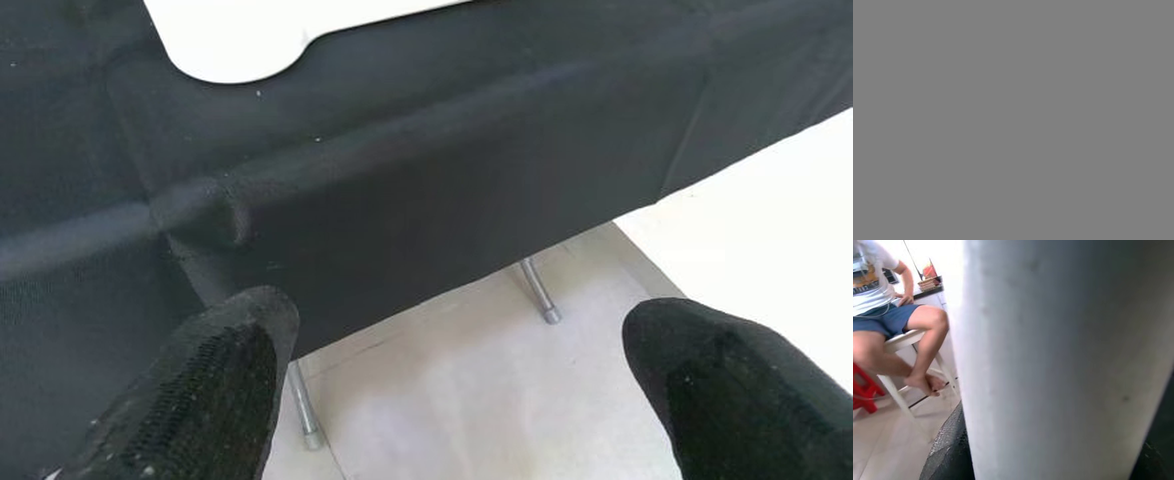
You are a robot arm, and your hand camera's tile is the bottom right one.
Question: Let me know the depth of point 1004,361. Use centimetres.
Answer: 5 cm.

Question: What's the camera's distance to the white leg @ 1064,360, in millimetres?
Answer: 48 mm.

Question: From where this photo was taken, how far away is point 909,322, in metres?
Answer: 1.11 m.

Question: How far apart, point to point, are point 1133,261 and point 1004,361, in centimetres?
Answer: 3 cm.

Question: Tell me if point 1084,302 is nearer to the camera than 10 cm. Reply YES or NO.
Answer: YES.

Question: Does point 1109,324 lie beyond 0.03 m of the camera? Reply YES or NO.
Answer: YES.

